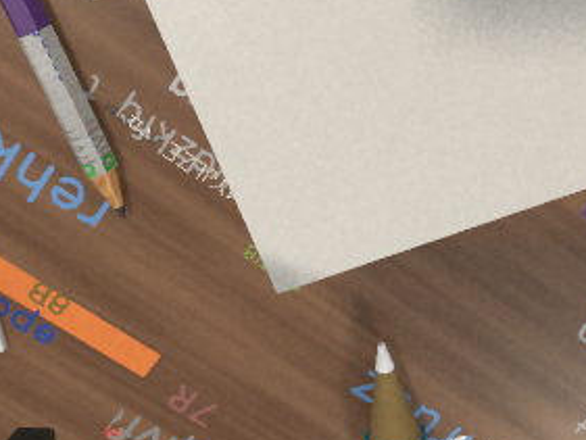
Which is farther away in this picture, the cube @ (399, 19) or the pencil @ (21, 5)?
Answer:
That would be the pencil.
Which is farther away in this picture, the spot at pixel (44, 259) or the spot at pixel (374, 19)?
Answer:
That would be the spot at pixel (44, 259).
If I'm looking through this camera, how far away is the spot at pixel (405, 159) (m)? A rough figure will do.
Answer:
Its depth is about 0.15 meters.
From the camera, how far is the spot at pixel (524, 153) (m)? A rough figure will do.
Answer:
It's roughly 0.15 meters from the lens.
